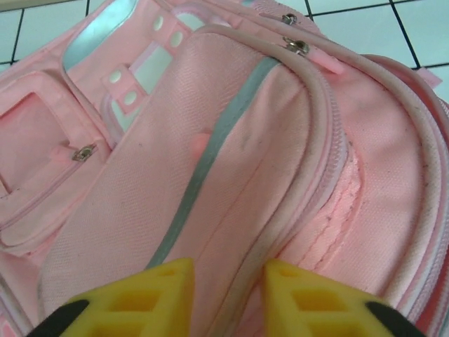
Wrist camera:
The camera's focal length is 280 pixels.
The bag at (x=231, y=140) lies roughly 5.4 centimeters from the fingertips.
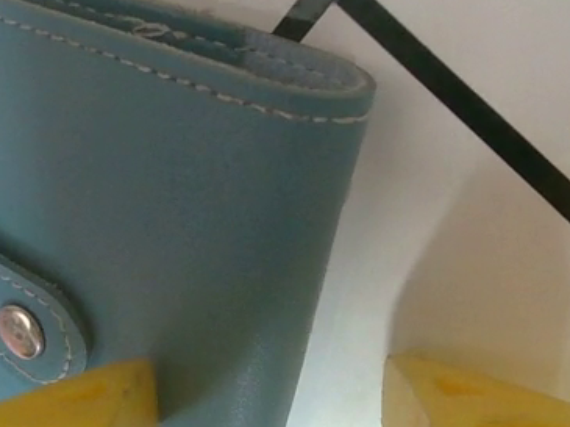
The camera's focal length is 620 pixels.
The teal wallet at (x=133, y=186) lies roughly 3.8 centimeters from the fingertips.
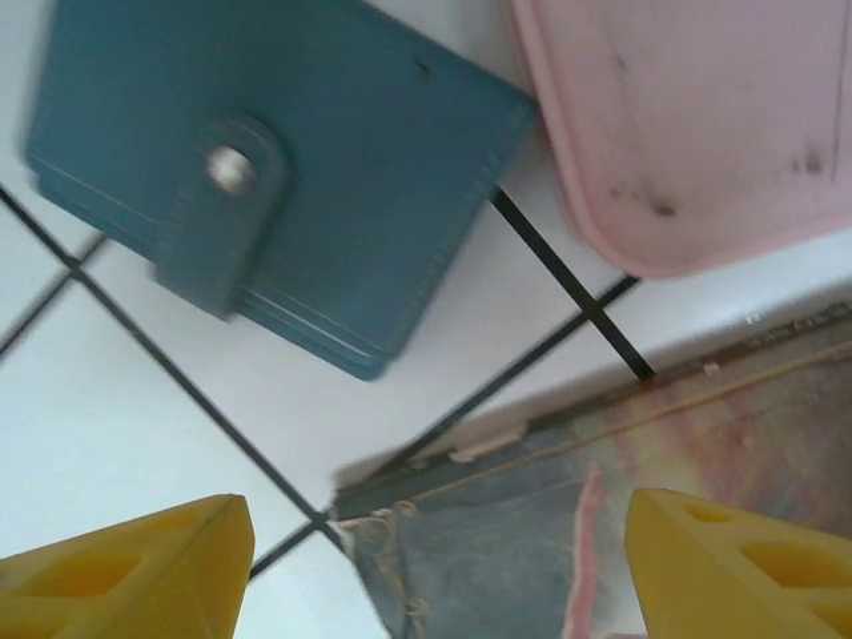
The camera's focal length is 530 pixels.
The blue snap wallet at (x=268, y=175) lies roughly 8.0 centimeters from the fingertips.
